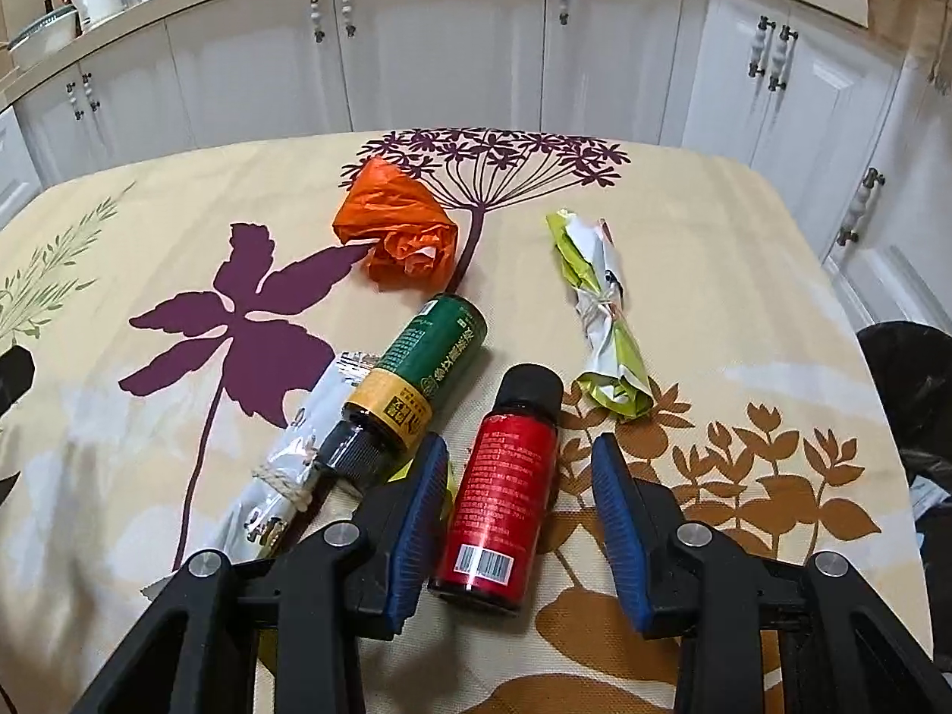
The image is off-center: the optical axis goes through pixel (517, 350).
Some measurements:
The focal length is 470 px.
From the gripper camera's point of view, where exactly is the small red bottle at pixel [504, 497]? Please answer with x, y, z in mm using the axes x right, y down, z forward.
(-4, 41, 109)
